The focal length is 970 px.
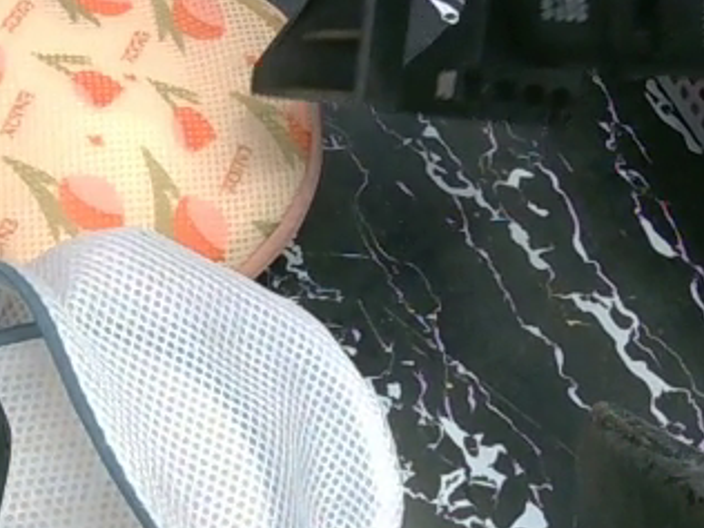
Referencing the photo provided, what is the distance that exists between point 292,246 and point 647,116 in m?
0.220

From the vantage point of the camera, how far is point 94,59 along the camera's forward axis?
414 mm

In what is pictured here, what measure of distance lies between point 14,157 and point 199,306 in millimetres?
104

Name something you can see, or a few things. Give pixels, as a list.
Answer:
- white mesh pouch [152, 524]

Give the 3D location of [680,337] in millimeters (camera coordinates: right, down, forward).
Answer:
(158, 36, 474)

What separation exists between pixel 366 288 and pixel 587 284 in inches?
4.38

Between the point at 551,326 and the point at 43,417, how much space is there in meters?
0.240

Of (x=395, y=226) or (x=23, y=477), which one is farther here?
(x=395, y=226)

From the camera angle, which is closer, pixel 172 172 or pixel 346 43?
pixel 346 43

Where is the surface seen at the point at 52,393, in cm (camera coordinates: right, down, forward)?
(-10.7, 4.6, 33.8)

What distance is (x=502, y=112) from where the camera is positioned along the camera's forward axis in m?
0.358

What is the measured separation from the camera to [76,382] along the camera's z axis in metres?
0.312

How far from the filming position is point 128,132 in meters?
0.398

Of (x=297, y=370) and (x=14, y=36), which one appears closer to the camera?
(x=297, y=370)

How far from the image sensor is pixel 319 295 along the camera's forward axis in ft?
1.448

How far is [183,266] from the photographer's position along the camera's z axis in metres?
0.362

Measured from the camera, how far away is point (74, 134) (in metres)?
0.392

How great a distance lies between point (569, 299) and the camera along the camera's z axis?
1.543ft
